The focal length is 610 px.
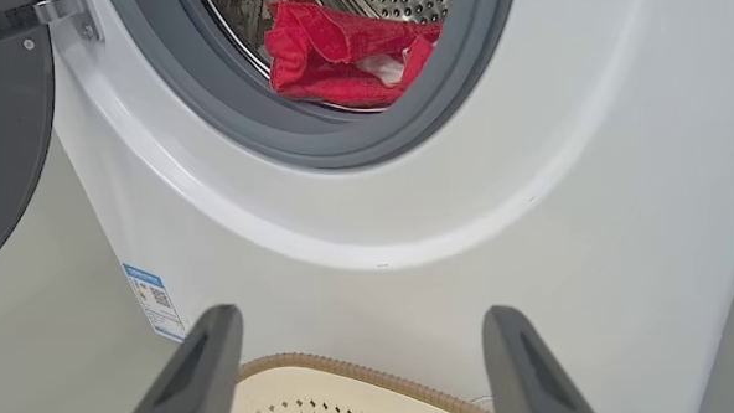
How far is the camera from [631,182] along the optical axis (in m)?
0.30

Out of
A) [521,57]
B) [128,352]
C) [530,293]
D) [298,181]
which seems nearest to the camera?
[521,57]

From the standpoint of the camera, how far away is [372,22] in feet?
1.57

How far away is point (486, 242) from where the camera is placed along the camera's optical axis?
36.8 cm

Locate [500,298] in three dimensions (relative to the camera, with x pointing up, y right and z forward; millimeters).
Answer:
(-59, 84, 385)

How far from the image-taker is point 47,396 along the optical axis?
25.78 inches

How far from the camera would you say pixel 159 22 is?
1.478ft

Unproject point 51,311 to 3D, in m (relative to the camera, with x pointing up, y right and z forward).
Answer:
(-0.141, -0.420, 0.783)

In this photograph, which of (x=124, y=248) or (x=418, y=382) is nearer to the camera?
(x=418, y=382)

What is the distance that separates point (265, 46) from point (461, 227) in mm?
217

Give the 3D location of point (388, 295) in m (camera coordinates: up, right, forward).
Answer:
(-0.066, 0.016, 0.441)

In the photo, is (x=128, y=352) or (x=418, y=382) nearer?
(x=418, y=382)

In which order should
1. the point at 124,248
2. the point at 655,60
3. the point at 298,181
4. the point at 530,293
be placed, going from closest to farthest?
the point at 655,60 < the point at 530,293 < the point at 298,181 < the point at 124,248

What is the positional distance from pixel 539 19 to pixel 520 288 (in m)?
0.16

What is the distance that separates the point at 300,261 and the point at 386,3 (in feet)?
1.03

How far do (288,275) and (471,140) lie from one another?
0.685 feet

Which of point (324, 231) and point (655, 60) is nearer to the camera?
point (655, 60)

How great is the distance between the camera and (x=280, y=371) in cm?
48.8

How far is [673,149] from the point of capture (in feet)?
0.92

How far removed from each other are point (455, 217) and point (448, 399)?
13.8 cm

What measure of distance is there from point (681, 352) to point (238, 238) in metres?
0.33

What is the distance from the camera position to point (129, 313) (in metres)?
0.76

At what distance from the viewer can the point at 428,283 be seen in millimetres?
413
